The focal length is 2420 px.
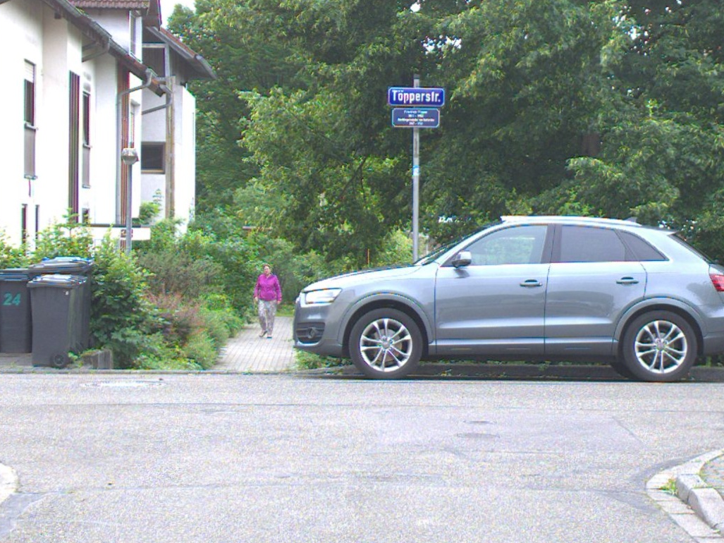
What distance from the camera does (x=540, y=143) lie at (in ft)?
87.8

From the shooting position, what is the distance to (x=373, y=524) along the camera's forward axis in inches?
473

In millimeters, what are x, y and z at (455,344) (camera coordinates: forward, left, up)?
(22750, -875, -679)

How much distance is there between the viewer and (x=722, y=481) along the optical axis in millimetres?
13962

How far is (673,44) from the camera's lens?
2995 centimetres

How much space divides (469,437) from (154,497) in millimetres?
4189

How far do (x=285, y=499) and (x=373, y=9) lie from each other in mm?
14248

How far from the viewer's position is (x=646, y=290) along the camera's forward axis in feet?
74.7

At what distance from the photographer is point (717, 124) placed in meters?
30.8

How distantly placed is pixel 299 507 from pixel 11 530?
157 cm

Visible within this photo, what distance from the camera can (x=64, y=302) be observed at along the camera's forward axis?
25207 mm

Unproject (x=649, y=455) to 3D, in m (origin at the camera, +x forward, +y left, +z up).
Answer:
(16.08, -1.92, -1.22)

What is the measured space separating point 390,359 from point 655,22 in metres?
9.70

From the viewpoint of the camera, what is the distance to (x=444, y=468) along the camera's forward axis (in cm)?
1512

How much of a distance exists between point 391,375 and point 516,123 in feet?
21.6

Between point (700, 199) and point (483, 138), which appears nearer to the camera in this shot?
point (700, 199)

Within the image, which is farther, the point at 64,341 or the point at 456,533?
the point at 64,341

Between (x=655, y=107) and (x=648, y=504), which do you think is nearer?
(x=648, y=504)

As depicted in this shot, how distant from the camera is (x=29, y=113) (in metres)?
43.7

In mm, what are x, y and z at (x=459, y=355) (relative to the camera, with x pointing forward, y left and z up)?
(22808, -923, -780)

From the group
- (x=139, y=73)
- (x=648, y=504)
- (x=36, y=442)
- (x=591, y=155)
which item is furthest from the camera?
(x=139, y=73)

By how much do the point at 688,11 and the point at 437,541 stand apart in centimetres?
1807

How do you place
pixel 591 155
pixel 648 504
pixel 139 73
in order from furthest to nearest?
pixel 139 73, pixel 591 155, pixel 648 504
